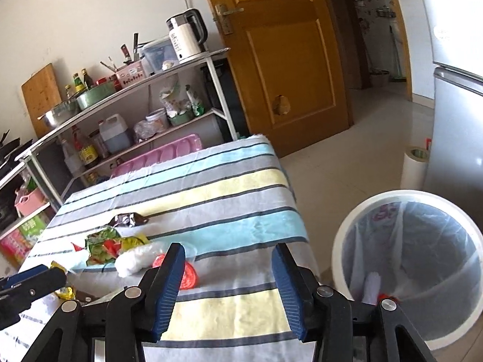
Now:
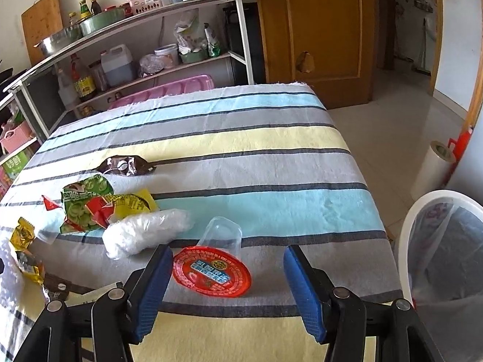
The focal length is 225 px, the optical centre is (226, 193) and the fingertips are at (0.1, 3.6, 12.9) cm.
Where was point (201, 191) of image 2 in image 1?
[177, 230]
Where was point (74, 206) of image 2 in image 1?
[95, 247]
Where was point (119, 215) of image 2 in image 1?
[124, 249]
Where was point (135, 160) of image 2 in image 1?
[134, 216]
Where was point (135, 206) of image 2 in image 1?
[134, 242]
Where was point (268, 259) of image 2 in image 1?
[212, 264]
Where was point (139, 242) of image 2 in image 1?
[138, 263]
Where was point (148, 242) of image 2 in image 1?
[142, 263]
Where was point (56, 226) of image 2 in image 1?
[81, 264]
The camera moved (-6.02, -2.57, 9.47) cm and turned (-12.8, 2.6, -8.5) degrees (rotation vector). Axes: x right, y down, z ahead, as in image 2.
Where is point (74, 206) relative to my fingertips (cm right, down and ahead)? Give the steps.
Match in image 1: (95, 247)
Lens distortion: too large to triangulate
Depth by eye: about 17.6 cm
Right of the camera: about -14.4 cm
Down from the camera: about 1.2 cm
From the fingertips = (right, down, depth) - fingertips = (-14.4, 1.2, 17.6) - (0.1, 3.6, 12.9) = (-14.5, -2.4, 4.7) cm
Between the fingers? no
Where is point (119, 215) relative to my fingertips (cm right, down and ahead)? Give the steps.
Match in image 1: (124, 249)
Lens distortion: too large to triangulate
Depth by eye: about 16.6 cm
Right of the camera: about -8.7 cm
Down from the camera: about 1.8 cm
From the fingertips = (right, down, depth) - fingertips = (-8.7, 1.8, 16.6) - (0.1, 3.6, 12.9) = (-8.8, -1.8, 3.7) cm
Between the fingers? no
